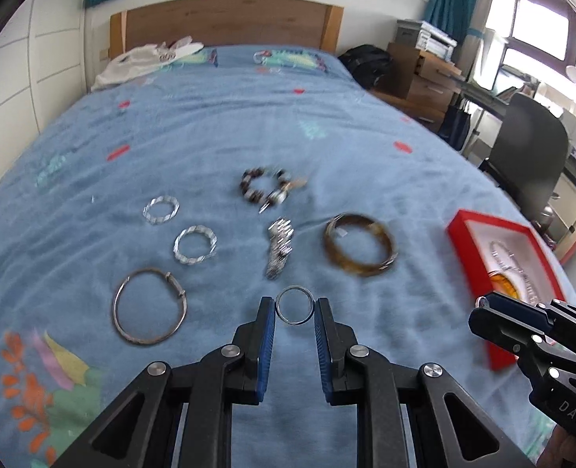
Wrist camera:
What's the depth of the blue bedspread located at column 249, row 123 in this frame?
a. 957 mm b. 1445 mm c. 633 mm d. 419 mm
d
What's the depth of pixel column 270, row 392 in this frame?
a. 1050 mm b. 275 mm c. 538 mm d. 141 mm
d
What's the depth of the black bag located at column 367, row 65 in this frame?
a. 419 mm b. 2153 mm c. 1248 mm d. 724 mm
c
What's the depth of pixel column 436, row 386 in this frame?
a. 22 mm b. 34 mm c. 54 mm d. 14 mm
c
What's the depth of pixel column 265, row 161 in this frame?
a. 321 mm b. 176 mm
a
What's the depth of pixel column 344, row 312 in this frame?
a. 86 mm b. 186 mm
b
